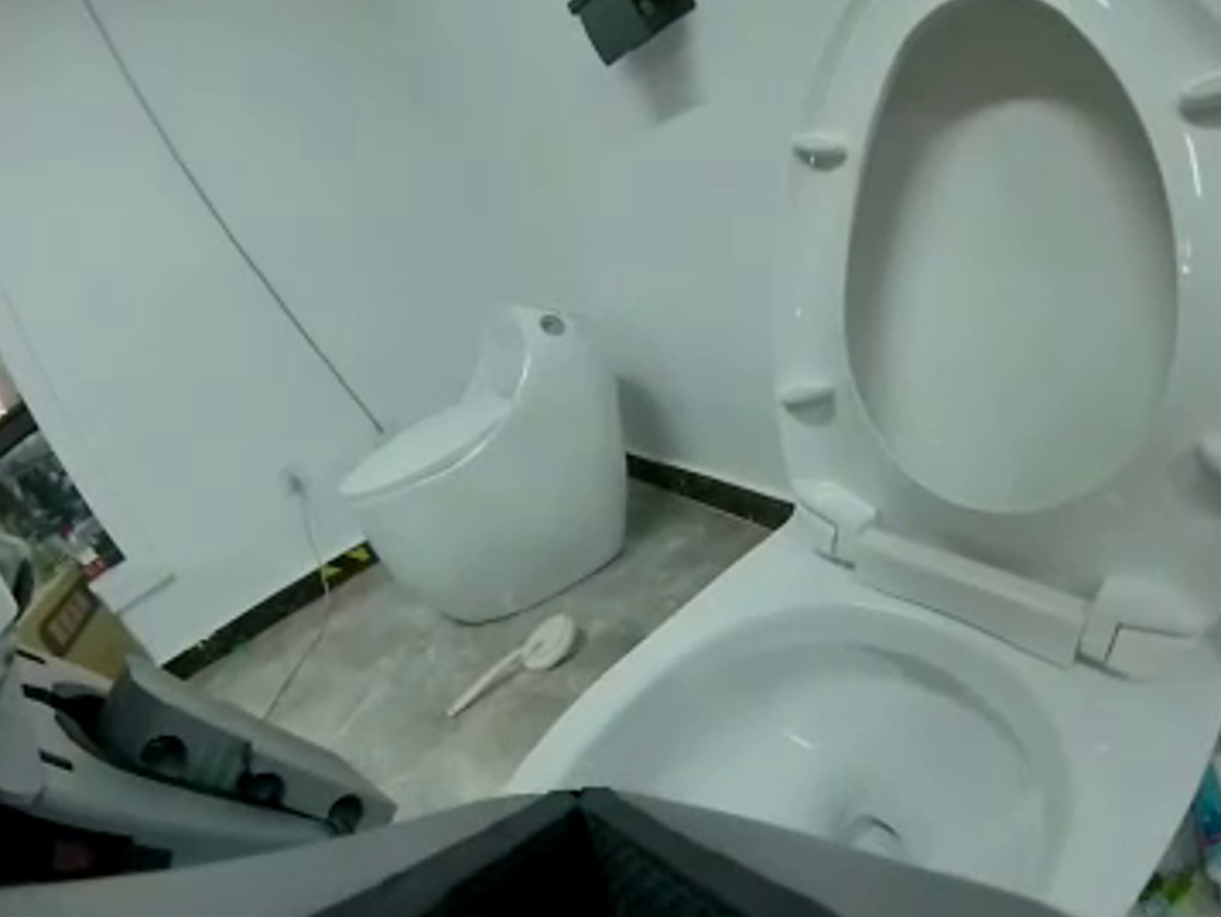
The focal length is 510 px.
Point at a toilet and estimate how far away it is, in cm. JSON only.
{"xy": [487, 504], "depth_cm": 105.1}
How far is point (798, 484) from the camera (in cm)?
42.6
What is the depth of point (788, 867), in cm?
6.6
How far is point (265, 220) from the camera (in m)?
1.317
